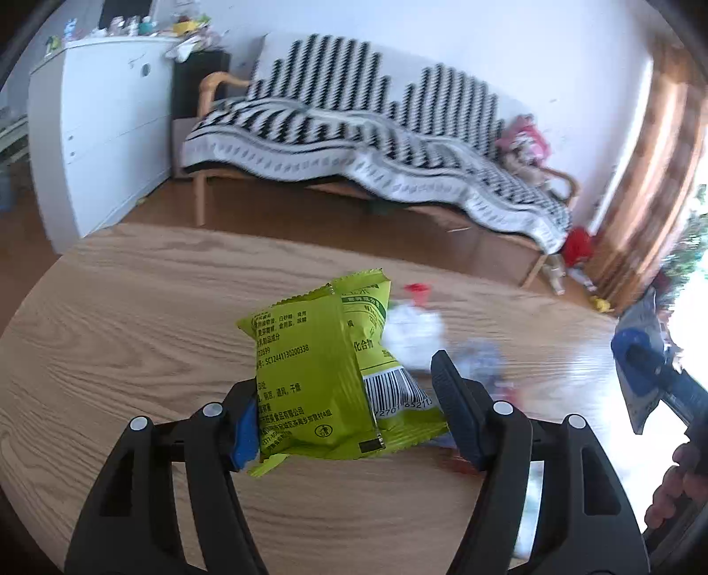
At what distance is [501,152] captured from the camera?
1231 millimetres

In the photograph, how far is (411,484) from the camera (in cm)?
15.9

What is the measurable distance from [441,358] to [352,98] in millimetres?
1399

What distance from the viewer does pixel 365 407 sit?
3.28 inches

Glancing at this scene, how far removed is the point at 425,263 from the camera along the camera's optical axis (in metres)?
1.249

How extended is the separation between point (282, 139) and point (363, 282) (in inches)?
33.67

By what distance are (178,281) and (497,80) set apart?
5.999 ft

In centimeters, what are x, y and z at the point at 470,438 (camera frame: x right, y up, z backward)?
(3.4, -4.5, -6.6)

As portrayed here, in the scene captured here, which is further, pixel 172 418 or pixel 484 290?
pixel 484 290

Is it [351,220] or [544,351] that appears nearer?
[544,351]

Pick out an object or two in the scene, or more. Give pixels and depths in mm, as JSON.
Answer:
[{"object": "table", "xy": [133, 319], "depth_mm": 197}, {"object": "green packet", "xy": [319, 376], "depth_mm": 88}]

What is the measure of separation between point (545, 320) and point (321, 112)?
1043mm

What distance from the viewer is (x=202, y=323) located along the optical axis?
22.0cm

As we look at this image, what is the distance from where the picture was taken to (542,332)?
1.072 ft

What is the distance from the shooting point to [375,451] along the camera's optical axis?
7.9 centimetres

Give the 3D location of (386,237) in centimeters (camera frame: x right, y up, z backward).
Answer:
(15.6, 24.4, -132.7)

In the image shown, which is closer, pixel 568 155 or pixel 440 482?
pixel 440 482

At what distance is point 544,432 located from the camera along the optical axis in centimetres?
6.0
